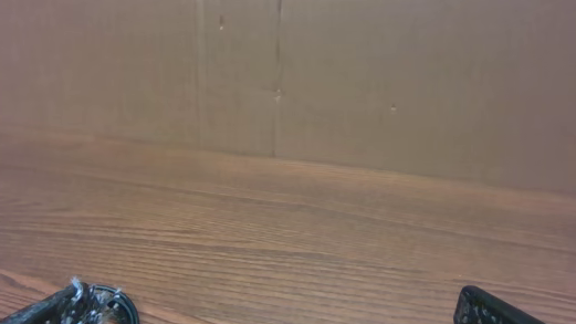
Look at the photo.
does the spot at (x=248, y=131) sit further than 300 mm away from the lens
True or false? True
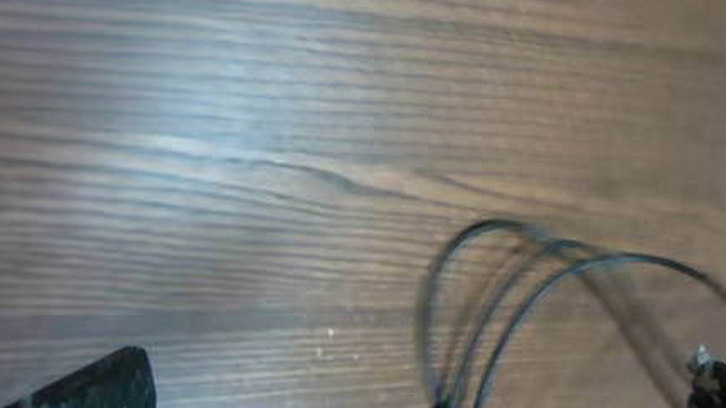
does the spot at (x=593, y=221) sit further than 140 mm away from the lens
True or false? True
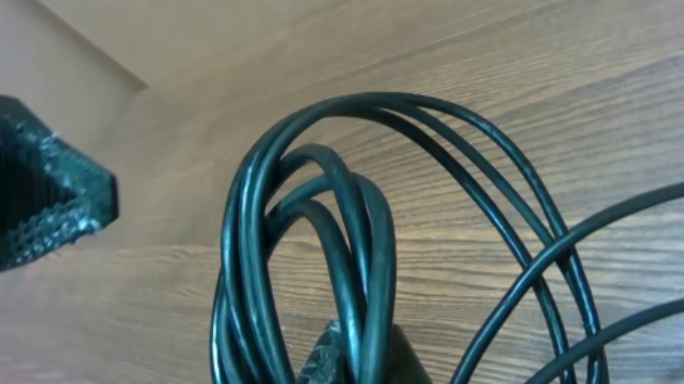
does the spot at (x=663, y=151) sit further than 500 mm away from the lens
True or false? False
